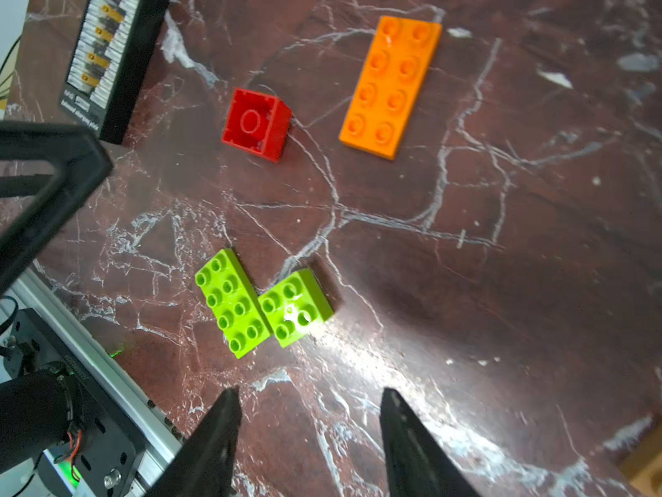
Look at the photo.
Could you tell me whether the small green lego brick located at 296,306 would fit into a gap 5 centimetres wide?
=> yep
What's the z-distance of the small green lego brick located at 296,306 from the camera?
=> 16.2 centimetres or so.
